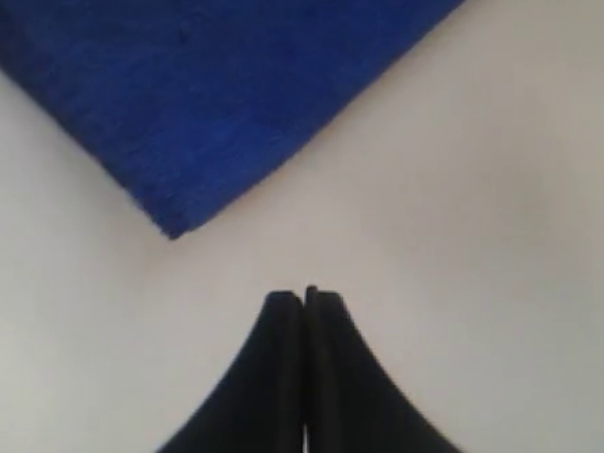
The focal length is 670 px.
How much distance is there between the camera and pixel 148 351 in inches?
8.12

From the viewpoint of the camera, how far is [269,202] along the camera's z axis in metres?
0.206

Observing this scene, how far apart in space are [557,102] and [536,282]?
7.0 cm

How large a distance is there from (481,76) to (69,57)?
13.2 cm

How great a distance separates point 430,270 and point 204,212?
8.9 centimetres

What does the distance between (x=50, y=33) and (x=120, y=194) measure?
47mm

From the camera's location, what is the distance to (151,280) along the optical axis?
0.653 feet

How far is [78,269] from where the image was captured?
0.189 m

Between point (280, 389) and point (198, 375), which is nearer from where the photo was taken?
point (280, 389)

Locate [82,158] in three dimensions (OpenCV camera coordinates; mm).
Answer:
(-60, -19, 180)

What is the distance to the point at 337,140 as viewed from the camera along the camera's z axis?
20.9 centimetres

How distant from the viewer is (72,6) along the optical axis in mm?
163

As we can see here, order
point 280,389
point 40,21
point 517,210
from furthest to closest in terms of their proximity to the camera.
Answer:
point 517,210
point 40,21
point 280,389

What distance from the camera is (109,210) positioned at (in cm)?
18.7

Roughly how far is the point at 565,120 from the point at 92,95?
0.545 ft

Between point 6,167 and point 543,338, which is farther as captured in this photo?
point 543,338

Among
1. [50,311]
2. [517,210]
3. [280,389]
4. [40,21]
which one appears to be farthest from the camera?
[517,210]

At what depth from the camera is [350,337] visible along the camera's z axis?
99 mm

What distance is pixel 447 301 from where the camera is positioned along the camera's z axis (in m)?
0.248

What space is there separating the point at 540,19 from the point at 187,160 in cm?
13.0

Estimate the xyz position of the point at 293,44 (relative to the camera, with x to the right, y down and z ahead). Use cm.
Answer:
(-0.2, -5.3, 18.9)

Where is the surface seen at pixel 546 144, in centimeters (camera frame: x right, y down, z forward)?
(8.9, -3.0, 24.3)
